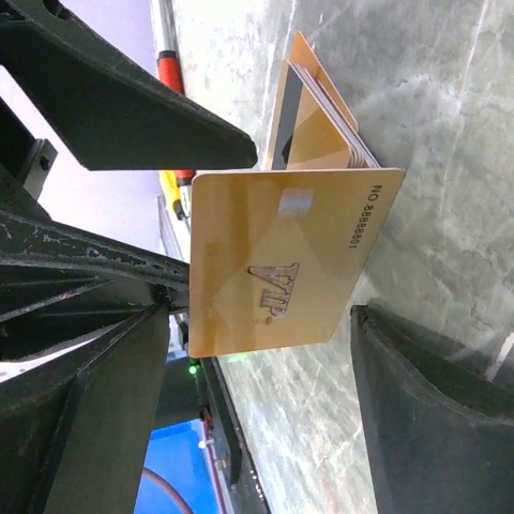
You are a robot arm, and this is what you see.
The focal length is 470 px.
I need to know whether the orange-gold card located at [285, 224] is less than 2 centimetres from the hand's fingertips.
No.
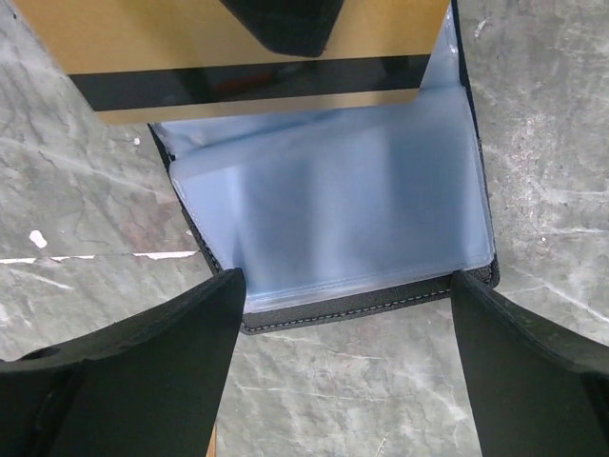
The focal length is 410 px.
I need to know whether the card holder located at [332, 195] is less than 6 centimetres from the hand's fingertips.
Yes.
